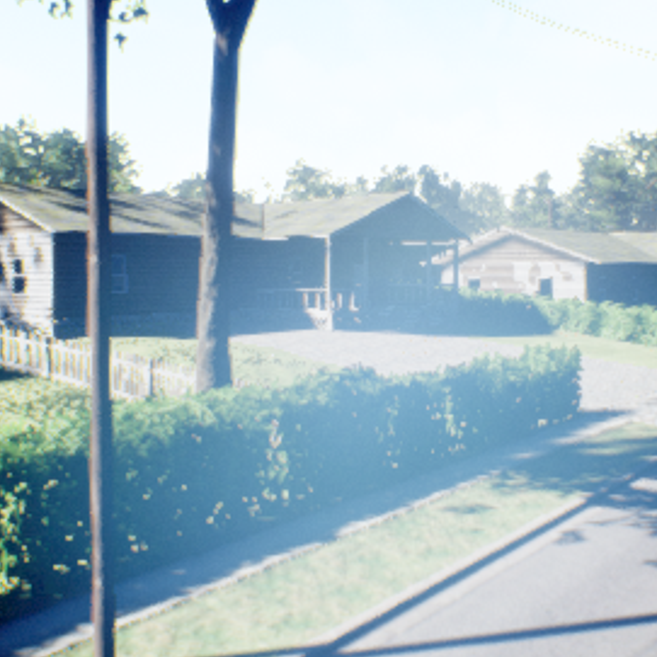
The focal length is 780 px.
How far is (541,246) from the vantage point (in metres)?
45.0

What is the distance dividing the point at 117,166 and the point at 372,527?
213ft

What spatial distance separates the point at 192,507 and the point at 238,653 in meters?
3.45

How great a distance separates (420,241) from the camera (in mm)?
42788

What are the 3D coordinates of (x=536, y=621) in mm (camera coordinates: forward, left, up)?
(8868, -2441, -3348)

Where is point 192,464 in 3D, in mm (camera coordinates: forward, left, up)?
(11410, 1813, -1878)

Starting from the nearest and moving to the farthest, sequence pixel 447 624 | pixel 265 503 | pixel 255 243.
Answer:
pixel 447 624, pixel 265 503, pixel 255 243

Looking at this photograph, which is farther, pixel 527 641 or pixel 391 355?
pixel 391 355

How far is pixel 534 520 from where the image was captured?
12047mm

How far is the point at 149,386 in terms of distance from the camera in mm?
19940

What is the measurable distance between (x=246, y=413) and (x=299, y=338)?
2033 cm

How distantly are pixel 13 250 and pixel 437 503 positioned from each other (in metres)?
25.8

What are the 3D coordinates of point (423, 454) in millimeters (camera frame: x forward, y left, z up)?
(15513, -1980, -2484)

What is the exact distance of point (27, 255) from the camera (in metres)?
32.8

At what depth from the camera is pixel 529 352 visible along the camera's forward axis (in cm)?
1959

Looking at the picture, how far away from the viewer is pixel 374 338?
1327 inches

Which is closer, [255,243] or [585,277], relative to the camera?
[255,243]

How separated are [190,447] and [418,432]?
17.3ft

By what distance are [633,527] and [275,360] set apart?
15.8 metres

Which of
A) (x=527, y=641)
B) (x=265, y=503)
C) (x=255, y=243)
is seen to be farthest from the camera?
(x=255, y=243)

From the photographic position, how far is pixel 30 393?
70.6 ft

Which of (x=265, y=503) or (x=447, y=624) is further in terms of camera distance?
(x=265, y=503)

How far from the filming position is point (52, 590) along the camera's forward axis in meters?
10.2
